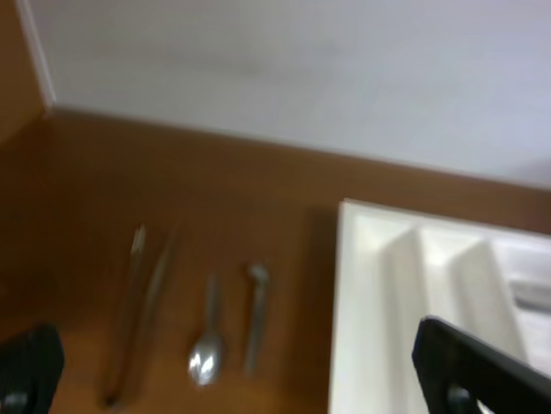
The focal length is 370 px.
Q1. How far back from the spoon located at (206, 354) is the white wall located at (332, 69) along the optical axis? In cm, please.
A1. 22 centimetres

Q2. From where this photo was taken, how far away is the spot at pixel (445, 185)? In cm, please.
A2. 63 centimetres

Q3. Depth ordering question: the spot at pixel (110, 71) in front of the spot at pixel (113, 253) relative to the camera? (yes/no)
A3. no

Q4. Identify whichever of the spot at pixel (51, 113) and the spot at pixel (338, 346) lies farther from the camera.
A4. the spot at pixel (51, 113)

